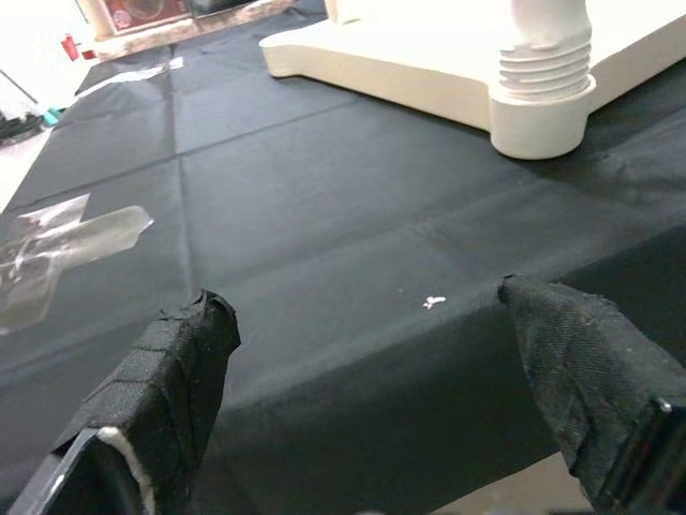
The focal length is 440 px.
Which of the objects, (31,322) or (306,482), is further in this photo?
(31,322)

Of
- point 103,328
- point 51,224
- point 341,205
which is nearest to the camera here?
point 103,328

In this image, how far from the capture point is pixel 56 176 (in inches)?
14.88

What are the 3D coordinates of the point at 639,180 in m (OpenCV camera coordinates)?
(0.141, -0.037, 0.210)

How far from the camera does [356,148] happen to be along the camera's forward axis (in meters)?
0.309

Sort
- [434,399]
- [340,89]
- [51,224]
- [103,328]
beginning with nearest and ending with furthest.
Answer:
[434,399]
[103,328]
[51,224]
[340,89]

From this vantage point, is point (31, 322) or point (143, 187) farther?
point (143, 187)

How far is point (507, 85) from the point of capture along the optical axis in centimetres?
24.2

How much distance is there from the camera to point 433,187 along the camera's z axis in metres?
0.246

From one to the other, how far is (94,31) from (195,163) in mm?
935

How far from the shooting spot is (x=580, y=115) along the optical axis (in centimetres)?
23.0

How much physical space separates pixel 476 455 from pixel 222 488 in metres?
0.104

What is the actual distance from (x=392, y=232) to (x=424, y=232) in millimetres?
16

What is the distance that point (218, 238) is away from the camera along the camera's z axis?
9.76 inches

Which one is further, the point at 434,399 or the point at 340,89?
the point at 340,89

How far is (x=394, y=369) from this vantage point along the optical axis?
0.547ft

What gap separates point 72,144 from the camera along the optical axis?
44.1 centimetres

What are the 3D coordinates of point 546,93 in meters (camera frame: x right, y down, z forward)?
(0.104, -0.086, 0.227)

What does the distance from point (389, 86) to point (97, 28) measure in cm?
96.9

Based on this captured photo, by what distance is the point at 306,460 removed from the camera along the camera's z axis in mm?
170

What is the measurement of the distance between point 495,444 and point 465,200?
0.383ft

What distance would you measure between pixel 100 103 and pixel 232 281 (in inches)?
18.20

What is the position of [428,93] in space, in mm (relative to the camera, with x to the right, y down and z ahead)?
(62, -124, 330)
